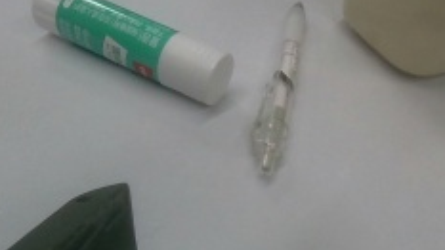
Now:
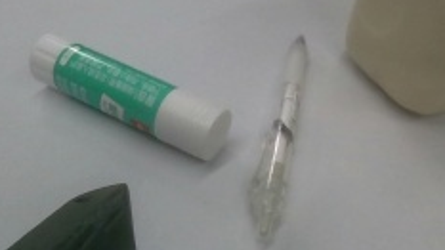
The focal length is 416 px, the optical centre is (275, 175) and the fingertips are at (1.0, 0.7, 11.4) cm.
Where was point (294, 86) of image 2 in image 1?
[294, 43]
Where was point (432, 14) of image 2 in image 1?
out of view
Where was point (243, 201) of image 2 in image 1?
[245, 143]
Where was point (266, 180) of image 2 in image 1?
[268, 121]
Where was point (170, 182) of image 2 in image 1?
[173, 124]
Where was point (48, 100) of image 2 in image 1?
[51, 46]
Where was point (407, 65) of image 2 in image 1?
[404, 24]
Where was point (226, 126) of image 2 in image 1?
[228, 73]
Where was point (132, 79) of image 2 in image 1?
[136, 21]
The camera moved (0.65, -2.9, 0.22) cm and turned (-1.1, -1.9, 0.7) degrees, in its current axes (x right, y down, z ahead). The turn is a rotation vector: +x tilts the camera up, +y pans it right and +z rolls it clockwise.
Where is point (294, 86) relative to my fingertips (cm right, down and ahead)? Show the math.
In image 1: (294, 43)
Lens distortion: small
Without the rotation = (294, 43) rotated by (1.1, 1.9, -0.7) degrees = (306, 34)
Shift in y = 34 - 86 = -52 px
Pixels from centre = 34 - 175 = -141 px
Depth = (focal length × move down - pixels from centre × move ahead) / shift = (416 × (-2.9) - (-141) × 0.22) / (-52) = (-1206.4 - (-31.02)) / (-52) = -1175.38 / (-52) = 22.6 cm
Right of the camera = (x - centre x) × depth / focal length = (294 - 275) × 22.6 / 416 = 1.0 cm
Down from the camera = (y - centre y) × depth / focal length = (86 - 175) × 22.6 / 416 = -4.8 cm
Offset = (right, down, depth) - fingertips = (1.0, -4.8, 22.6) - (1.0, 0.7, 11.4) = (0.0, -5.5, 11.2) cm
Would closing now pinch that exact spot? no
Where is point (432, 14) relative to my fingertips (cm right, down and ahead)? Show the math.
In image 1: out of view, so can't triangulate
Depth ≈ 19.1 cm
Right of the camera = (x - centre x) × depth / focal length = (432 - 275) × 19.1 / 416 = 7.2 cm
Down from the camera = (y - centre y) × depth / focal length = (14 - 175) × 19.1 / 416 = -7.4 cm
Offset = (right, down, depth) - fingertips = (7.2, -7.4, 19.1) - (1.0, 0.7, 11.4) = (6.2, -8.1, 7.7) cm
Would closing now pinch that exact spot? no
